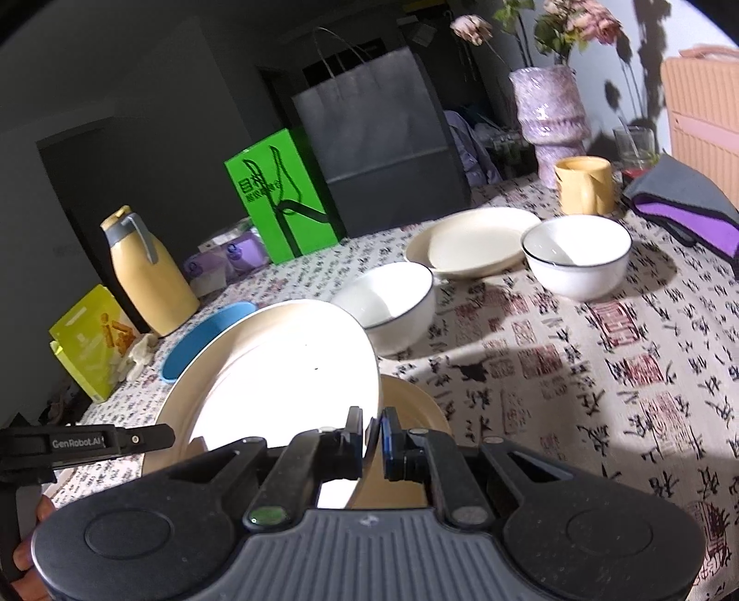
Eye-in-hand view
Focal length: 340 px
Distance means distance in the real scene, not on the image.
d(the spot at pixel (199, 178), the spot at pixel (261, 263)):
260.3cm
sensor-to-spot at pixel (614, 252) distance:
28.2cm
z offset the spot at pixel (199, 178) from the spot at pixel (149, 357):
204.1cm
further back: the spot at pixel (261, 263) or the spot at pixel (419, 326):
The spot at pixel (261, 263)
